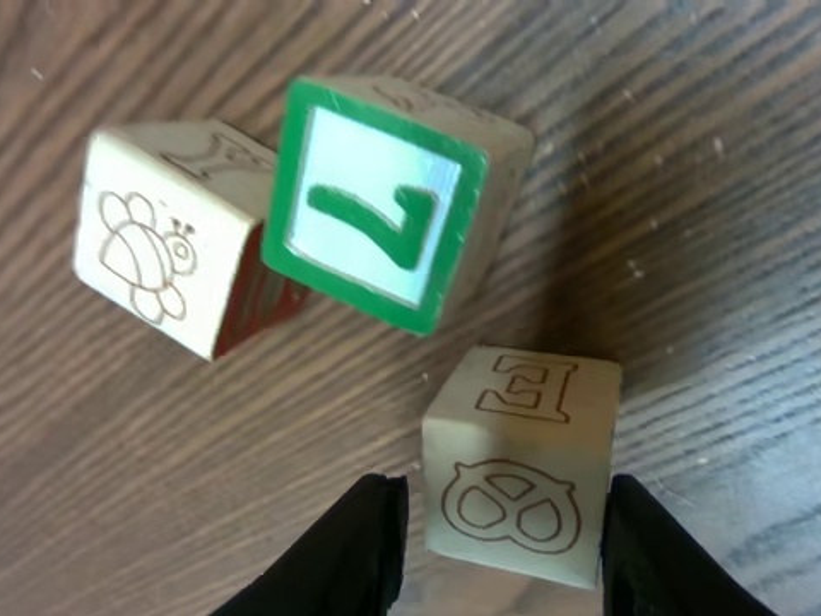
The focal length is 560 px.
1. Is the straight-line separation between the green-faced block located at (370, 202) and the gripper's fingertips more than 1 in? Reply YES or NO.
YES
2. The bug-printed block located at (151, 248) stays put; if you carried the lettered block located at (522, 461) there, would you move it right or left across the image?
left
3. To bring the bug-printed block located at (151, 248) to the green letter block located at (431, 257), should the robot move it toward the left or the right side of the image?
right
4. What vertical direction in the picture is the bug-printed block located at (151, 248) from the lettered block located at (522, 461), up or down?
up
